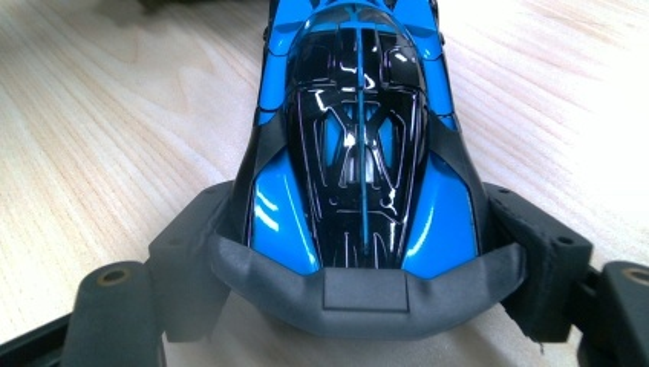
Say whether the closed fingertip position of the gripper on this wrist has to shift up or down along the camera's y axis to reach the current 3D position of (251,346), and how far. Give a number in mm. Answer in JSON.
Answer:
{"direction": "down", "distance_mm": 36}

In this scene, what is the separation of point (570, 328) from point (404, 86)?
0.063 meters

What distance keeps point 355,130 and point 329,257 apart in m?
0.030

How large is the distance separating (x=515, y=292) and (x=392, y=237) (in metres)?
0.030

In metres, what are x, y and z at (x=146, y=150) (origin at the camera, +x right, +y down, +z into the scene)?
(-0.066, -0.013, 0.123)

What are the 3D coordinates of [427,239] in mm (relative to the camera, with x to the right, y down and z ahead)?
(22, 11, 68)

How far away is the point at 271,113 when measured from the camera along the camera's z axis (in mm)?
88

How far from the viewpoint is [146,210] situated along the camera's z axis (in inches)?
4.38

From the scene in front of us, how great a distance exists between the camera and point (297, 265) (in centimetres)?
6.6

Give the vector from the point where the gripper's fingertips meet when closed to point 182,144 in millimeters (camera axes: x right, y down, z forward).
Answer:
(-62, -23, 13)

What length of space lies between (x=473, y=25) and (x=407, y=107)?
0.113 meters

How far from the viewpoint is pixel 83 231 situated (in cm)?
10.7

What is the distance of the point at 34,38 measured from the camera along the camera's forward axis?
15.6 cm

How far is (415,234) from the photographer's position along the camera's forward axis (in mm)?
69

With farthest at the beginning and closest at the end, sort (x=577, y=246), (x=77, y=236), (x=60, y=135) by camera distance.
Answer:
(x=60, y=135), (x=77, y=236), (x=577, y=246)

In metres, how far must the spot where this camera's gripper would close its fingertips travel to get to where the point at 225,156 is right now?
0.049

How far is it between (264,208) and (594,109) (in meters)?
0.142

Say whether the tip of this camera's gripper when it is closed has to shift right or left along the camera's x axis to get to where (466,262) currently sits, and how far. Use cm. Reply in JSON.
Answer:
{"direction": "right", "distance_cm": 1.9}

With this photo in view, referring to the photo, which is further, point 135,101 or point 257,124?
point 135,101

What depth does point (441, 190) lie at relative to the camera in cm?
7.4

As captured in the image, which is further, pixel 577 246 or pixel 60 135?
pixel 60 135

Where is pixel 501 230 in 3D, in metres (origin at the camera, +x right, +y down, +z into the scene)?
(0.040, 0.010, 0.075)

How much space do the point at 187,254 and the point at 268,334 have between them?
42mm

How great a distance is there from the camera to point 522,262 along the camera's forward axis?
67 mm

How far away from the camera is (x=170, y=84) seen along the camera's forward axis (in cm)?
14.1

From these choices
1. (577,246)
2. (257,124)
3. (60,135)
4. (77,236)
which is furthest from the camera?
(60,135)

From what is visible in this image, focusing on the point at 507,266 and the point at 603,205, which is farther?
the point at 603,205
